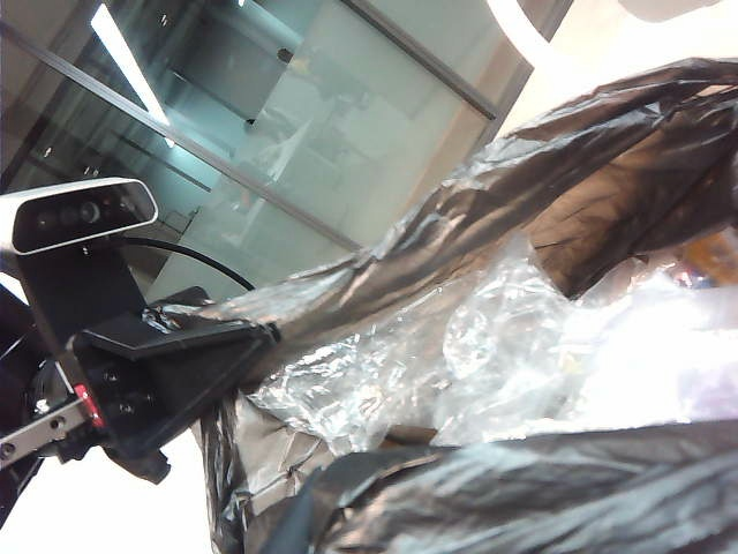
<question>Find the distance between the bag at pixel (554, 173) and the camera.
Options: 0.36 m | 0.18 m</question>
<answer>0.18 m</answer>
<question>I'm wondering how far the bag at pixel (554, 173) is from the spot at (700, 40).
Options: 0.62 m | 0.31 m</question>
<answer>0.62 m</answer>
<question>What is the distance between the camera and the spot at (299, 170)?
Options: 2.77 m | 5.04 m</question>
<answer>2.77 m</answer>
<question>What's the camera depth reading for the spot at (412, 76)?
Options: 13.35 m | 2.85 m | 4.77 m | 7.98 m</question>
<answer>2.85 m</answer>
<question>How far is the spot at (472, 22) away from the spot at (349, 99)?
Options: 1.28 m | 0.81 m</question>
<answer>0.81 m</answer>
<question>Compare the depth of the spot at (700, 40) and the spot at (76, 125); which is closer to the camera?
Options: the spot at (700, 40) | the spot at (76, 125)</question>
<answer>the spot at (700, 40)</answer>
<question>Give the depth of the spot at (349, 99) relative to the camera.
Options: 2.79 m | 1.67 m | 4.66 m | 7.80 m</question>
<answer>2.79 m</answer>
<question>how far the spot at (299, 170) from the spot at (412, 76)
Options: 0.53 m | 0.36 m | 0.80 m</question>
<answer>0.80 m</answer>
